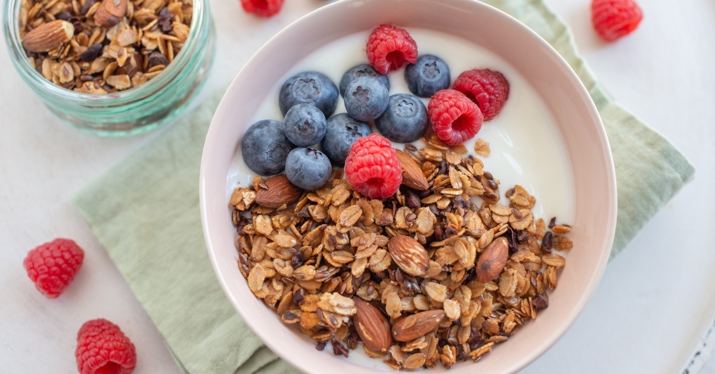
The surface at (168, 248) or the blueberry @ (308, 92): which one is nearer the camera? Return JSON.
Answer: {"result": "blueberry @ (308, 92)"}
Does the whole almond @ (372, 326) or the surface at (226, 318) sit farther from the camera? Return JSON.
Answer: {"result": "surface at (226, 318)"}
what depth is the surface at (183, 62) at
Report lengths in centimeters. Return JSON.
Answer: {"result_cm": 29.6}
